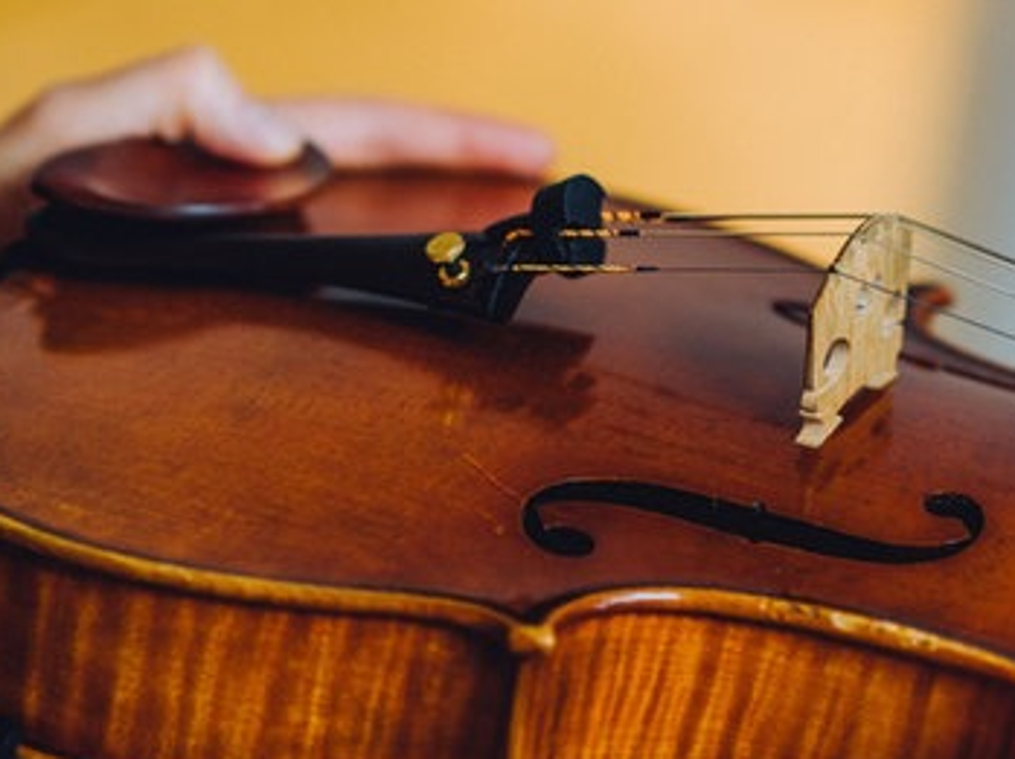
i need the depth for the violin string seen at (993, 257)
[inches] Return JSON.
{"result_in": 20.5}
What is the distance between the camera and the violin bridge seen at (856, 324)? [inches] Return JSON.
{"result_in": 16.3}
